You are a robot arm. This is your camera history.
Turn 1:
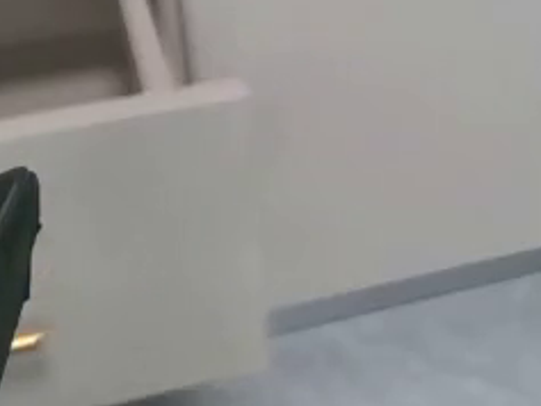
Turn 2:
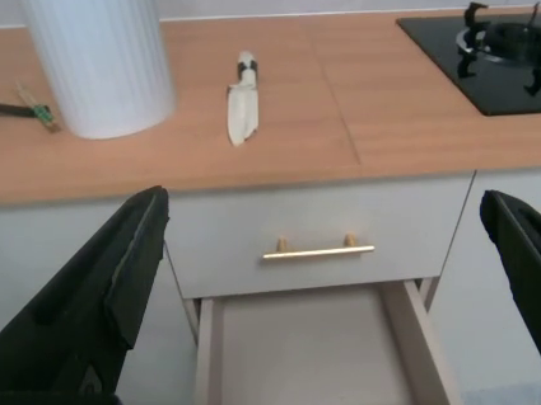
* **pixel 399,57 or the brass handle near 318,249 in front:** the brass handle near 318,249
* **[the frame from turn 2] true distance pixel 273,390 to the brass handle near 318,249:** 9.1 inches
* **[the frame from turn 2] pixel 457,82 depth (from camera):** 20.7 inches
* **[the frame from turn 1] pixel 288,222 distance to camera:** 24.2 inches
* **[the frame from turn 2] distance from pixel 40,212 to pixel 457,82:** 19.8 inches
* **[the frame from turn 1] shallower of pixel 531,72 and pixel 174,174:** pixel 174,174
